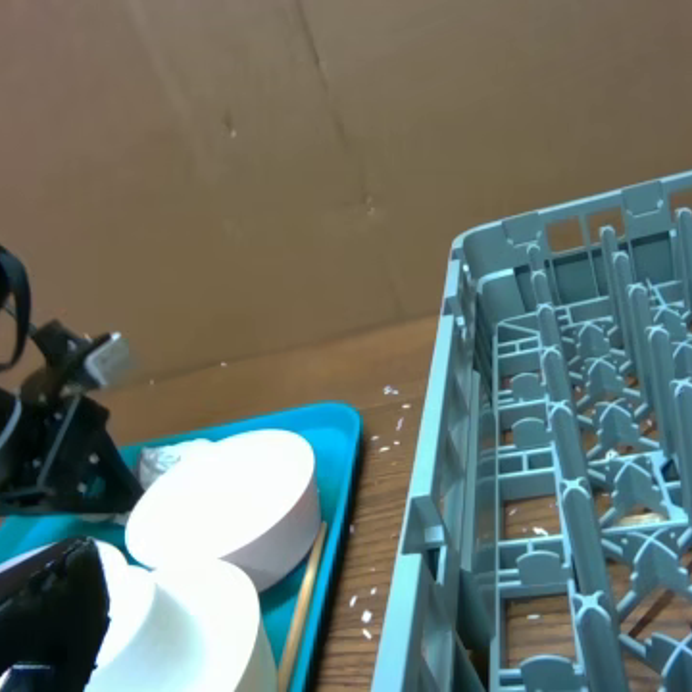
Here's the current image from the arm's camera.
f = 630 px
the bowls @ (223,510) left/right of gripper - Left.
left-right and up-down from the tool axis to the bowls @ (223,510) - Left 10.4cm, then down 16.8cm.
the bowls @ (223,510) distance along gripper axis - 21.8cm.
